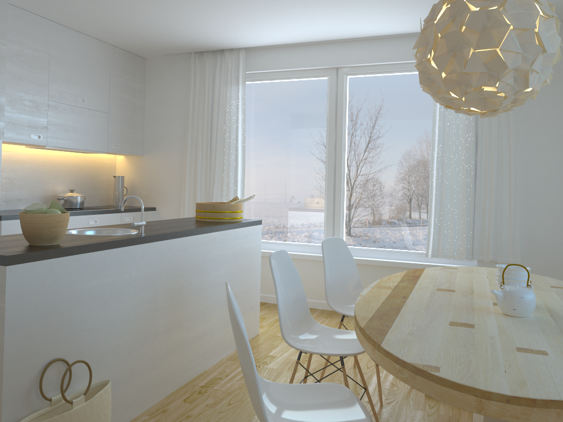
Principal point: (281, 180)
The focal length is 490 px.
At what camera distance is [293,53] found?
5.09 meters

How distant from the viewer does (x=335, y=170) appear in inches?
198

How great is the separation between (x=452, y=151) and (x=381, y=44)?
126 cm

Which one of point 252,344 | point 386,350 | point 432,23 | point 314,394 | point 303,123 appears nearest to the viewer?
point 386,350

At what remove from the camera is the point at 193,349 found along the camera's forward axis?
122 inches

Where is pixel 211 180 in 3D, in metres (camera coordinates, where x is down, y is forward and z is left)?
(0.00, 5.29, 0.76)

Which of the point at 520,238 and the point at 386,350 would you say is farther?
the point at 520,238

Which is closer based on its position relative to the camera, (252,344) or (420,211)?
(252,344)

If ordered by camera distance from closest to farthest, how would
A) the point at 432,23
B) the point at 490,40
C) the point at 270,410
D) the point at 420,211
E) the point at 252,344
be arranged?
1. the point at 270,410
2. the point at 490,40
3. the point at 432,23
4. the point at 252,344
5. the point at 420,211

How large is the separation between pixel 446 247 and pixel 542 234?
0.81 meters

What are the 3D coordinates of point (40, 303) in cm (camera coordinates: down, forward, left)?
(50, 198, 98)

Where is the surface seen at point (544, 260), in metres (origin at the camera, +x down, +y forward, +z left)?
(0.70, 4.21, -2.28)

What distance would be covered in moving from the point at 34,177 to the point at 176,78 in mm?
1861

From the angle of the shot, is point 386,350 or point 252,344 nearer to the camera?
point 386,350

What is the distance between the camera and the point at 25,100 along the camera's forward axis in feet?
13.9

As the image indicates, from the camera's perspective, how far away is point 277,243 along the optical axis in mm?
5194

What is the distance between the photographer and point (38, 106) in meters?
4.36

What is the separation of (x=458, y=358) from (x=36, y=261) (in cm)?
161

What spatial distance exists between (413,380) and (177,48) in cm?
463

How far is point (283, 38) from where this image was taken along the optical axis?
4825mm

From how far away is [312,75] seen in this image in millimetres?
5089

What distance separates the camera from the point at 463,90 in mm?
2144

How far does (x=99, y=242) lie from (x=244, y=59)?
11.1ft
